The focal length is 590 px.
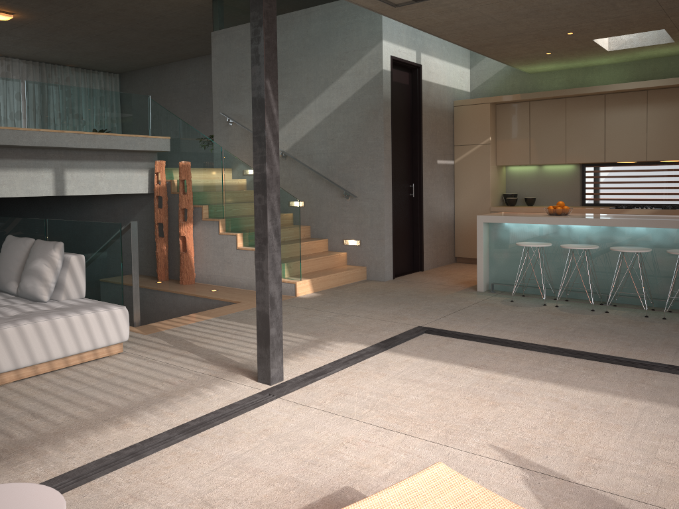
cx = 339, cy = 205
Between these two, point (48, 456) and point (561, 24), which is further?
point (561, 24)

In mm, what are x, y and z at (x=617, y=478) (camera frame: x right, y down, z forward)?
(1240, 1220, 2613)

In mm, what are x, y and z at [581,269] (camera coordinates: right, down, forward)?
(2634, 697, 6368)

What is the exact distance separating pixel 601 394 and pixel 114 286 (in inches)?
162

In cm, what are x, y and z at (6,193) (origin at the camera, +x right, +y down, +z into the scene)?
(-378, -13, 664)

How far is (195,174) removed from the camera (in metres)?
7.89

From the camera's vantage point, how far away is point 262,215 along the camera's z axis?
380 cm

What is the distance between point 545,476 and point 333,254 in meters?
5.32

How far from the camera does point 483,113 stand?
895 cm

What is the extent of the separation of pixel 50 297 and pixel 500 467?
146 inches

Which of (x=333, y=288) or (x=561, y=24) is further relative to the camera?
(x=333, y=288)

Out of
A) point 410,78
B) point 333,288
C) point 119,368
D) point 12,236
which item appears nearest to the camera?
point 119,368

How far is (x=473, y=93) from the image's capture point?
381 inches

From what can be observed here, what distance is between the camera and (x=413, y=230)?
8.53 m

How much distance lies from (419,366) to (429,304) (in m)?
2.05

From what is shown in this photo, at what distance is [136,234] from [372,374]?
2763mm

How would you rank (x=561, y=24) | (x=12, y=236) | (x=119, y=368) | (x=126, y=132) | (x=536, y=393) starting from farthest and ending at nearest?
(x=126, y=132)
(x=561, y=24)
(x=12, y=236)
(x=119, y=368)
(x=536, y=393)

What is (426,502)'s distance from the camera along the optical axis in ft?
6.38

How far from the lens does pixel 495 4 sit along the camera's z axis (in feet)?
17.9

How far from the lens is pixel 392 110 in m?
7.79

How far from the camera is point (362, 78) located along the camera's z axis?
780cm

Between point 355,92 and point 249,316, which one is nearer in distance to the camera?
point 249,316

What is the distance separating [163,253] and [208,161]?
1432 mm
